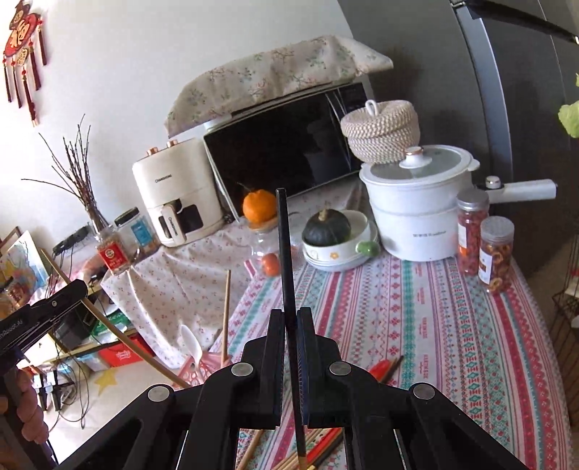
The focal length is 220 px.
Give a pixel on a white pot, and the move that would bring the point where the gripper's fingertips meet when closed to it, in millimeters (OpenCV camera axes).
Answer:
(416, 217), offset (223, -82, 305)

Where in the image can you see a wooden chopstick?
(226, 311)

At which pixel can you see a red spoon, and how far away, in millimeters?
[378, 369], 335 millimeters

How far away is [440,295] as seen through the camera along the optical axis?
40.7cm

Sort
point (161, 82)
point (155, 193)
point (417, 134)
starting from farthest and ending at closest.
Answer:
point (161, 82)
point (155, 193)
point (417, 134)

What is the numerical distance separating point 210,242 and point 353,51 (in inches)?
26.94

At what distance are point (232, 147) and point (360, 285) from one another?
453 mm

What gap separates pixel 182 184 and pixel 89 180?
51.7 cm

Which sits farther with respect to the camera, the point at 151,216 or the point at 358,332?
the point at 151,216

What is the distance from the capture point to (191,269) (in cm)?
79.7

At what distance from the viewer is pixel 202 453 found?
45 millimetres

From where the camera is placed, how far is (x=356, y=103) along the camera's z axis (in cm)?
64.1

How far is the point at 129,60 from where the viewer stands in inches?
27.76

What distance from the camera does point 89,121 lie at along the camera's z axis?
29.78 inches

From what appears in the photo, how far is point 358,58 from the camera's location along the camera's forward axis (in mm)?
559

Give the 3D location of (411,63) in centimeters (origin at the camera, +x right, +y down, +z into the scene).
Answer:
(36.2, -53.9, 60.2)

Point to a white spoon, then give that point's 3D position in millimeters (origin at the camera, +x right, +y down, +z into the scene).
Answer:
[190, 340], at (-143, 140, 344)

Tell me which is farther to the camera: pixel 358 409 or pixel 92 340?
pixel 92 340

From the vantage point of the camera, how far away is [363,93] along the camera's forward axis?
0.634 meters

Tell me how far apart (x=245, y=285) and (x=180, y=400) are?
2.617ft

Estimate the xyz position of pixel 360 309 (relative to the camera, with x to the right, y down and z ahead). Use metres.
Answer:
(0.127, 0.120, 0.459)

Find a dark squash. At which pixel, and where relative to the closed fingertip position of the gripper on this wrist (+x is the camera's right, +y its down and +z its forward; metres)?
[328,231], offset (0.077, -0.059, 0.422)

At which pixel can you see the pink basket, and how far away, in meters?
(201, 369), 0.361 meters
